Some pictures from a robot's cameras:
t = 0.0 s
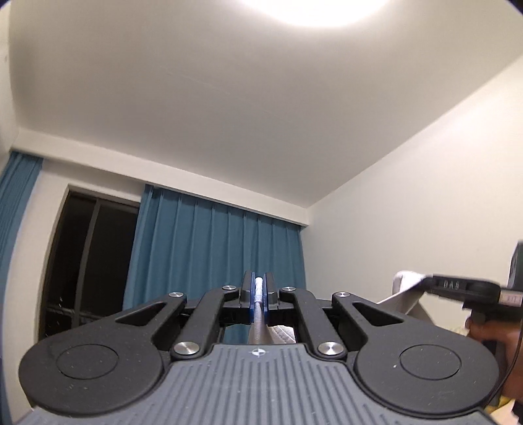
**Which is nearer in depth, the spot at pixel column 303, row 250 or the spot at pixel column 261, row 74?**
Looking at the spot at pixel column 303, row 250 and the spot at pixel column 261, row 74, what sits nearer the lens is the spot at pixel column 261, row 74.

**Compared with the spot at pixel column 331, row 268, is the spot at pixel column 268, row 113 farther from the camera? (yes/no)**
No.

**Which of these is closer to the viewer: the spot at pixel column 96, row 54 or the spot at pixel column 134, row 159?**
Checking the spot at pixel column 96, row 54 against the spot at pixel column 134, row 159, the one with less depth is the spot at pixel column 96, row 54.

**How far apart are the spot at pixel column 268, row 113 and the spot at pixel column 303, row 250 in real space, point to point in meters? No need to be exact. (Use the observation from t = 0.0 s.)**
The Euclidean distance from the spot at pixel column 268, row 113 to the spot at pixel column 303, row 250 measures 1.5 metres.

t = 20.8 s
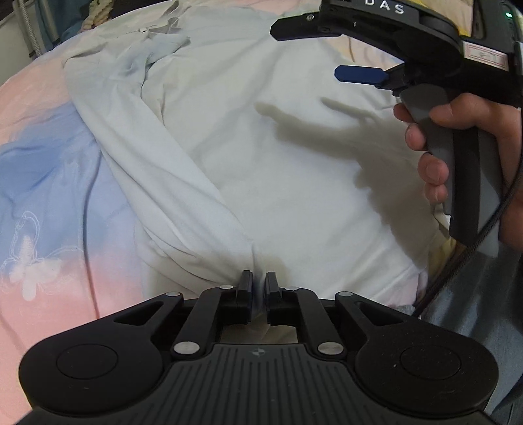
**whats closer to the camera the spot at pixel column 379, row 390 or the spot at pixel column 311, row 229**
Between the spot at pixel column 379, row 390 and the spot at pixel column 311, row 229, the one more in the foreground is the spot at pixel column 379, row 390.

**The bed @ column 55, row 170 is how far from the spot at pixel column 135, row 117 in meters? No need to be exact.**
Taking depth into account, the spot at pixel column 135, row 117 and the bed @ column 55, row 170 are 0.1 metres apart.

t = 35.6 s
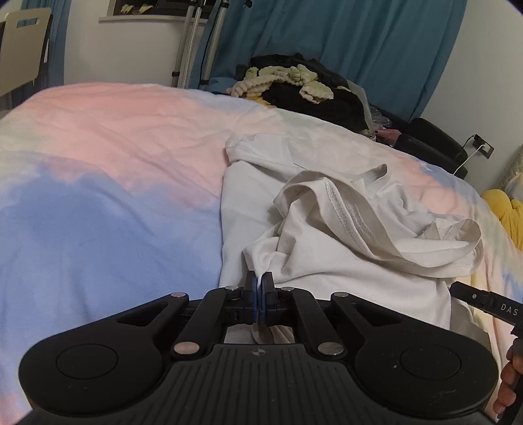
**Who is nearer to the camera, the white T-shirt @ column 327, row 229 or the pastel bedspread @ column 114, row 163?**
Between the white T-shirt @ column 327, row 229 and the pastel bedspread @ column 114, row 163, the lens is nearest to the white T-shirt.

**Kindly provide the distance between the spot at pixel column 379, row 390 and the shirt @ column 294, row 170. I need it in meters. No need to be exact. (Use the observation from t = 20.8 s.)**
The direct distance between the spot at pixel column 379, row 390 and the shirt @ column 294, row 170 works out to 0.2 metres.

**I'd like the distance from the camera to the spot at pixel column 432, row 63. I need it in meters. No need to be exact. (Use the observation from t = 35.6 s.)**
Along the camera's viewing axis, the spot at pixel column 432, row 63 is 1.2 metres out.

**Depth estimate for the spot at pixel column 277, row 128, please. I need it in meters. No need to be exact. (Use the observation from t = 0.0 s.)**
The depth of the spot at pixel column 277, row 128 is 1.6 metres.

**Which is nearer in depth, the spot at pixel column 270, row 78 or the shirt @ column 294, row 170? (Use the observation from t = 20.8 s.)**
Of the spot at pixel column 270, row 78 and the shirt @ column 294, row 170, the camera is closer to the shirt @ column 294, row 170.

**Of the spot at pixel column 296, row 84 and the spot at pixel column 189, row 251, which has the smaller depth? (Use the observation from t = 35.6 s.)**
Comparing how far the spot at pixel column 296, row 84 and the spot at pixel column 189, row 251 are from the camera, the nearer is the spot at pixel column 189, row 251.

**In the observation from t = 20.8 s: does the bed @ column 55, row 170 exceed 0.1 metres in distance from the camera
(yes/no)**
Yes.

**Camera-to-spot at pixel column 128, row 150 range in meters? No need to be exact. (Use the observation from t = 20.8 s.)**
Looking through the camera, the spot at pixel column 128, row 150 is about 0.2 metres away.

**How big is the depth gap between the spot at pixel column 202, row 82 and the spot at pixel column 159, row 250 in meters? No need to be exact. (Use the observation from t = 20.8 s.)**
How much farther the spot at pixel column 202, row 82 is than the spot at pixel column 159, row 250 from the camera: 0.1 metres.

